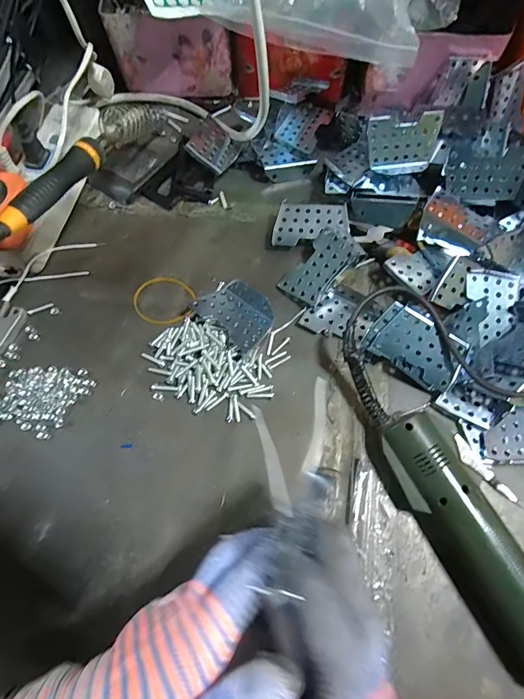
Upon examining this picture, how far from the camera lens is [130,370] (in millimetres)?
338

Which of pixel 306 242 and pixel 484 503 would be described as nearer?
pixel 484 503

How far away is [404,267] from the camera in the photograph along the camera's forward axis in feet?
1.154

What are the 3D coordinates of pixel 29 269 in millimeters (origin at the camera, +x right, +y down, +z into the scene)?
(-221, -76, 370)

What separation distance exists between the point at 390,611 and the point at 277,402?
16.8cm

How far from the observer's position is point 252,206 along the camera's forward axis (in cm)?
41.4

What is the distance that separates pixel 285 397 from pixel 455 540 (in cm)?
15.8

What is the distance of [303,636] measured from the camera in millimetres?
172

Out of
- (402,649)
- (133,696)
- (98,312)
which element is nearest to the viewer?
(133,696)

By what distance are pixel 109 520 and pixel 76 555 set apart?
31mm

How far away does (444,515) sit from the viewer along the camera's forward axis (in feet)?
0.883

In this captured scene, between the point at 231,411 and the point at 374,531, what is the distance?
0.468ft

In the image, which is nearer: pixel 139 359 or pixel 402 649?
pixel 402 649

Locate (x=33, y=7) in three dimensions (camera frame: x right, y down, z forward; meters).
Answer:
(-0.275, -0.411, 0.467)

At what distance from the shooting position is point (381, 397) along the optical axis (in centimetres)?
33.3

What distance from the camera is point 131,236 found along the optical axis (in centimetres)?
39.7

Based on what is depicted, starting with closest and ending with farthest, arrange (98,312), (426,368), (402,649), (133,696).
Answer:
(133,696)
(402,649)
(426,368)
(98,312)

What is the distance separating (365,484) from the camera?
0.990ft

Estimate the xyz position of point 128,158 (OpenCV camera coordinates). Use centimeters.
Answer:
(-14.6, -20.9, 42.6)

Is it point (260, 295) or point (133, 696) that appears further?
point (260, 295)

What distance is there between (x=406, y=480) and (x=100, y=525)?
0.230 metres

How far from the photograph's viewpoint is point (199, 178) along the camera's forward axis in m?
0.423

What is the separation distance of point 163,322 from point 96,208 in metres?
0.162
